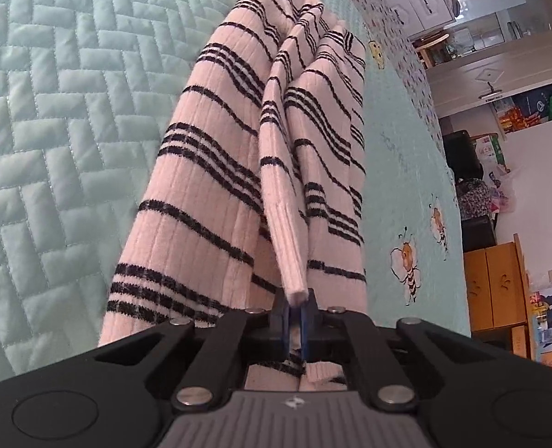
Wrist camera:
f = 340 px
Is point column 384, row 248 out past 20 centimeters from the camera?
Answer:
Yes.
